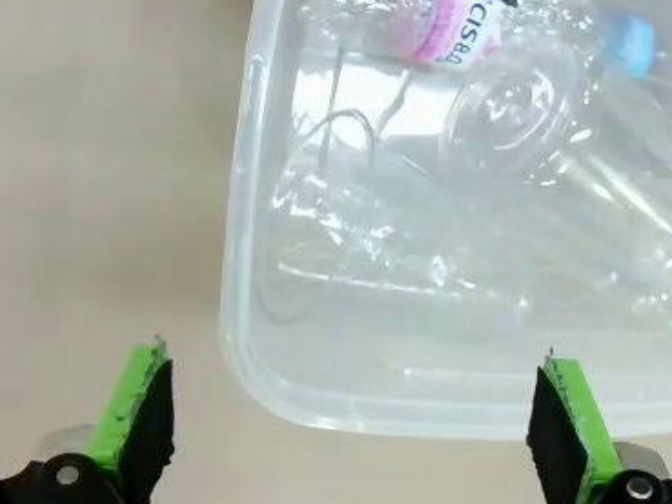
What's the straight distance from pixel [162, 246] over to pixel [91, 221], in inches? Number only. 1.7
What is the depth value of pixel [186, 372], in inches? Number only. 14.7
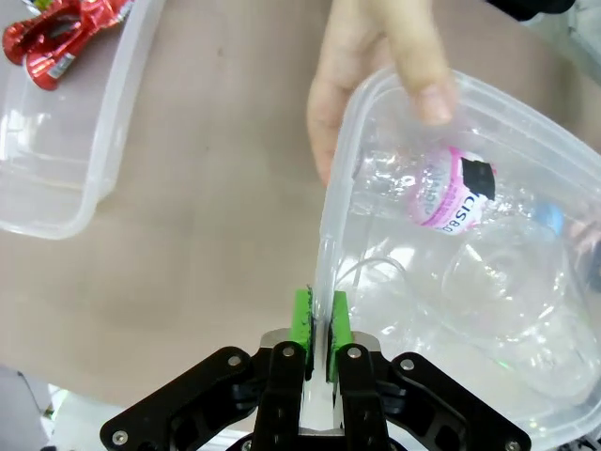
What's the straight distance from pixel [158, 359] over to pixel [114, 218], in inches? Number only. 6.3
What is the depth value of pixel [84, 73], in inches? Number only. 10.1
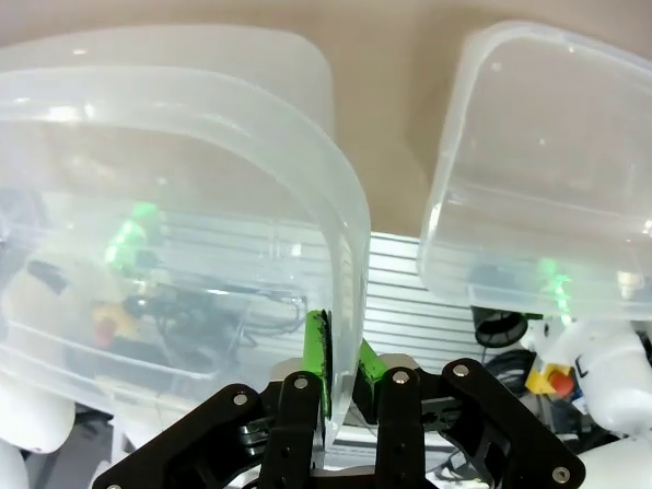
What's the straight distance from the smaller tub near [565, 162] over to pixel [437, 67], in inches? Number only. 5.9
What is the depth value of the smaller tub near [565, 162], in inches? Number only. 12.2
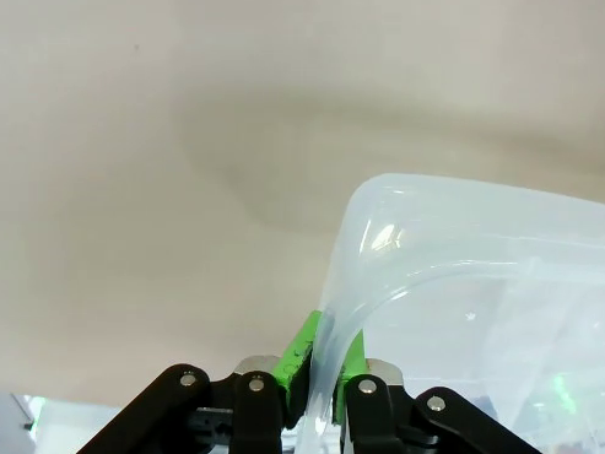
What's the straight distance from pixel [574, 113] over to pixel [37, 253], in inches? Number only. 16.5
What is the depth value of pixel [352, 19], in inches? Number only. 9.7
